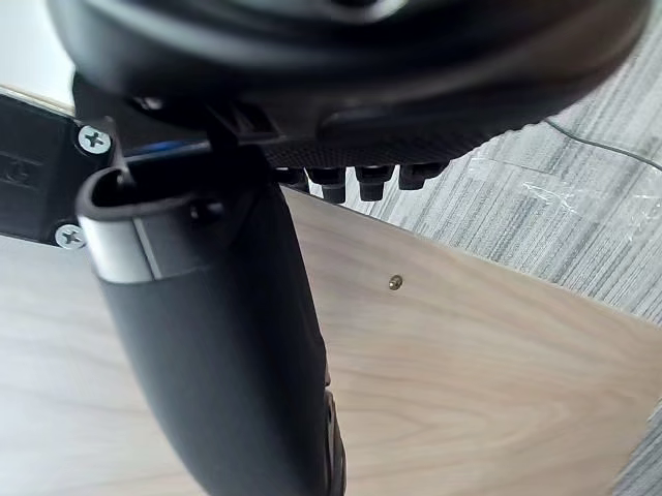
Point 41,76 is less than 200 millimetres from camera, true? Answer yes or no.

Yes

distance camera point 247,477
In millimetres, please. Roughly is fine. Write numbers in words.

Sixty millimetres

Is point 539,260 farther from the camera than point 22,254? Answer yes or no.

Yes

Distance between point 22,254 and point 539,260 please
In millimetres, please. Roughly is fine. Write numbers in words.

Nine hundred five millimetres

